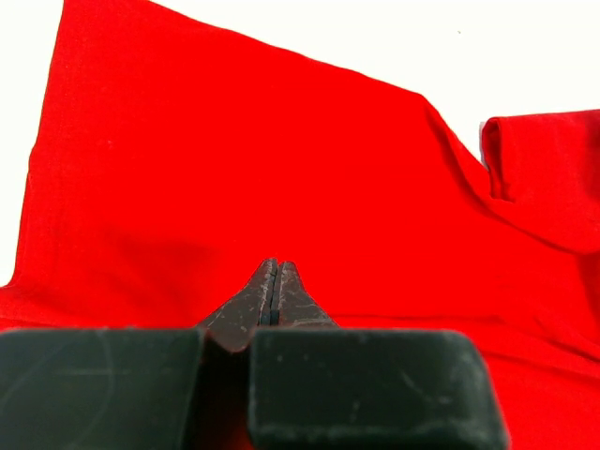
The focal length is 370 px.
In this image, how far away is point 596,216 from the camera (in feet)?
0.93

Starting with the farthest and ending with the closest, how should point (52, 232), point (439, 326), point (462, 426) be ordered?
point (439, 326)
point (52, 232)
point (462, 426)

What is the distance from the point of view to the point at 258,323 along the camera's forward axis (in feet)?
0.28

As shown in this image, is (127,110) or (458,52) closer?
(127,110)

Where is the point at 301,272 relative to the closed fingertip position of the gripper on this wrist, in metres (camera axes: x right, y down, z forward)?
(0.011, 0.015, 0.116)

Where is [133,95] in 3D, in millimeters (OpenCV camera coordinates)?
(-111, -93, 255)

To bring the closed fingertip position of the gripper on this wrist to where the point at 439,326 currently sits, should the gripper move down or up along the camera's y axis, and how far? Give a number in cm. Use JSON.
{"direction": "down", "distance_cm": 5.7}

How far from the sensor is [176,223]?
258 mm

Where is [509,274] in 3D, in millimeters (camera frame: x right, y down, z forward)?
(165, 35, 278)

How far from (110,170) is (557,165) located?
0.33 m

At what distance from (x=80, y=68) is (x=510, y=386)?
0.40 meters

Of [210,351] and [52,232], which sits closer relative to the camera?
[210,351]

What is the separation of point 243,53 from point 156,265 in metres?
0.16

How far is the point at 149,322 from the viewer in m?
0.25

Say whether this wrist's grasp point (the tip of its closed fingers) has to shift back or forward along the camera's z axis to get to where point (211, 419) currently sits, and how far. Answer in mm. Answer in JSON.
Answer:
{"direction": "back", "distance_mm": 100}

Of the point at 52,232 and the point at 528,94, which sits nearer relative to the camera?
the point at 52,232

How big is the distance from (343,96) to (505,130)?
122mm

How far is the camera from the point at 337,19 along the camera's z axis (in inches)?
10.68

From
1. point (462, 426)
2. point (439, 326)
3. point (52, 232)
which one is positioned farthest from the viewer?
point (439, 326)

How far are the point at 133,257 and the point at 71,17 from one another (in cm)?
17.0

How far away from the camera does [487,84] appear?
0.28m

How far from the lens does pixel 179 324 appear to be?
0.840 ft

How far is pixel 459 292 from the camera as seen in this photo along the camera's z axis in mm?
273

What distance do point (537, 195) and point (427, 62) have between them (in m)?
0.13

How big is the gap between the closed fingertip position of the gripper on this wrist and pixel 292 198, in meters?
0.12

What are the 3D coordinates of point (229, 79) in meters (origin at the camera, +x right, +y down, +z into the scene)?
(-0.045, -0.107, 0.262)

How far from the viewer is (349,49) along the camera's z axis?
272mm
